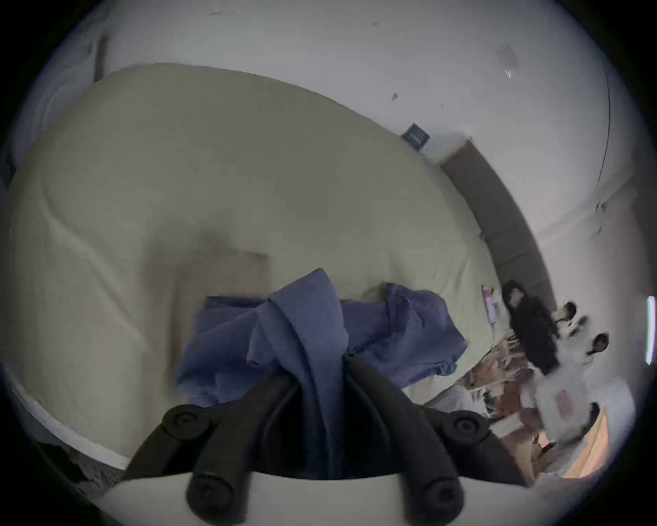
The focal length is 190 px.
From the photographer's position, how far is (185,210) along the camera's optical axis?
0.21 metres

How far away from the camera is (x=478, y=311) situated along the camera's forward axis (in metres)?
0.53

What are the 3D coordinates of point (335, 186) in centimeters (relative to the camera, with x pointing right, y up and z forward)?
(1.2, 16.0, 38.0)

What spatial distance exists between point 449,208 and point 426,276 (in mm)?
504

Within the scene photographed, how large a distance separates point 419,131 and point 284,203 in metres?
1.15

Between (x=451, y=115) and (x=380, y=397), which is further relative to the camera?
(x=451, y=115)

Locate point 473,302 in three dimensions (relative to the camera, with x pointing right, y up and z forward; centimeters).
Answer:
(48.3, -13.0, 52.5)

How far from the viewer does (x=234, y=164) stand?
0.910ft

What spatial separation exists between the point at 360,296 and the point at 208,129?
0.43 meters

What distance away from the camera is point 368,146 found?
58.0cm

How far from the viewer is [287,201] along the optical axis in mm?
303

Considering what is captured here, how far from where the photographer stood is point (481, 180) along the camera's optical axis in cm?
83.1

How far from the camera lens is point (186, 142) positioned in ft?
0.79

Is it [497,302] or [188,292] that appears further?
[497,302]

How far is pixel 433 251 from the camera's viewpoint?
484mm

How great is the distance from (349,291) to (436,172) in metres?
1.02

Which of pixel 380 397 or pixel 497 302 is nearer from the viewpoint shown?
pixel 380 397

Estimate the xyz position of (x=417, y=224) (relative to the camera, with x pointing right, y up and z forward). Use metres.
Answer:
(0.244, 0.109, 0.497)

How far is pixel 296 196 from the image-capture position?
317 millimetres

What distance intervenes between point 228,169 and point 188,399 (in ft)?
1.05

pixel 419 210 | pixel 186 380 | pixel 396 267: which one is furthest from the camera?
pixel 419 210

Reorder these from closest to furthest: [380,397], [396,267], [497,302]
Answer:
[380,397], [396,267], [497,302]

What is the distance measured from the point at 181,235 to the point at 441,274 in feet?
1.83
